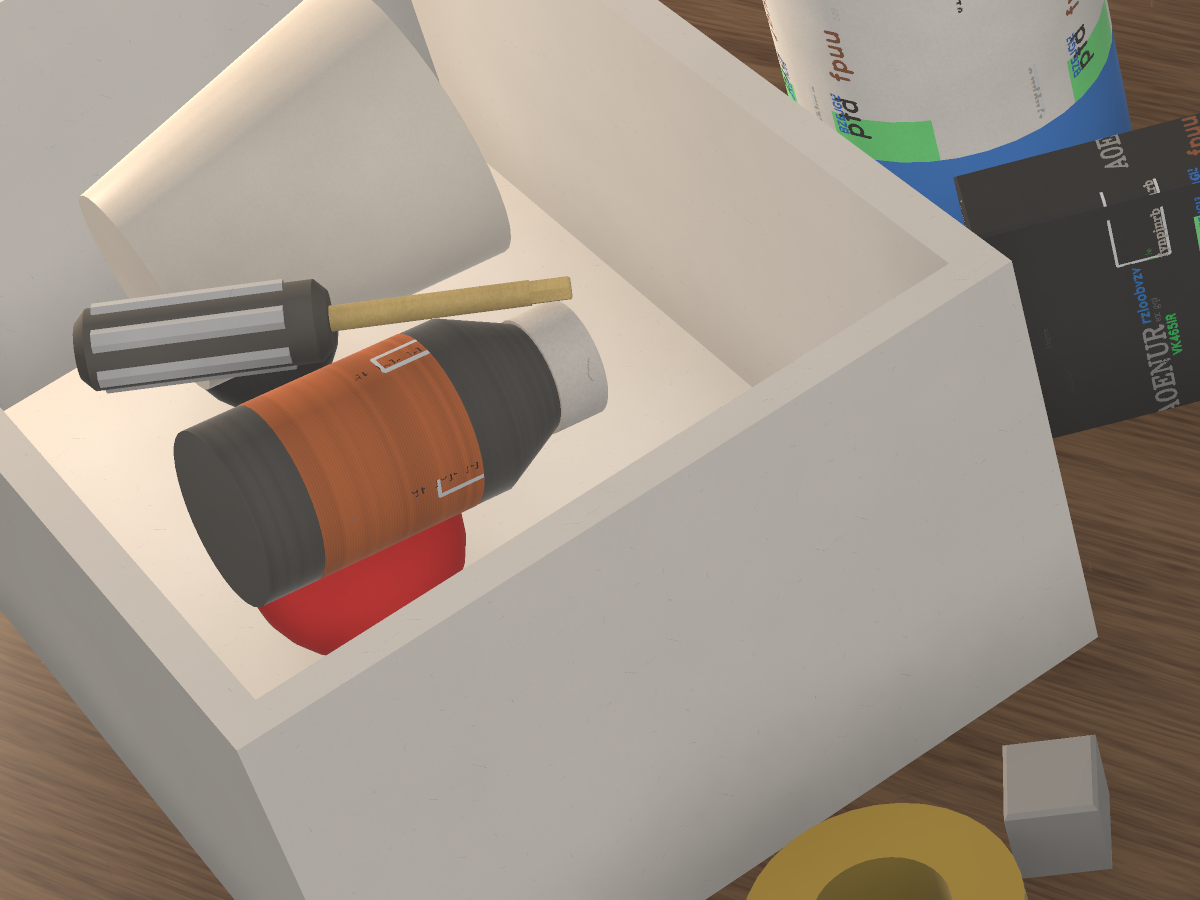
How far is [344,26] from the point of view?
0.960 metres

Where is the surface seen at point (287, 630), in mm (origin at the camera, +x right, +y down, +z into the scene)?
(-77, 45, 937)

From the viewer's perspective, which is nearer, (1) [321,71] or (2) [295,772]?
(2) [295,772]

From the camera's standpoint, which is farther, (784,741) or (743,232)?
(743,232)

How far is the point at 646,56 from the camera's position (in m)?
0.929

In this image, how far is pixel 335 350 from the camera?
1029mm

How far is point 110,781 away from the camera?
953mm

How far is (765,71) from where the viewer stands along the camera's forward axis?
110.0 centimetres

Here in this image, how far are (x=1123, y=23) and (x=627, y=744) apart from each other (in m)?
0.334

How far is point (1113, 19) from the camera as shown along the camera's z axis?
42.42 inches

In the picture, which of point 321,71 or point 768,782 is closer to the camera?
point 768,782

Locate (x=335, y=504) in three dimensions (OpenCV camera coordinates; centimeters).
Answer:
(-6.1, 1.3, 87.6)

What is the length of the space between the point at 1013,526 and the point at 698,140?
13.1cm

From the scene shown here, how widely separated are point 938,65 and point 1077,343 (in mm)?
83

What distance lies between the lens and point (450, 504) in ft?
2.940

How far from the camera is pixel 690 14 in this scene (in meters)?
1.129

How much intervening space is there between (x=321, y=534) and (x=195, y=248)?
10.5 cm
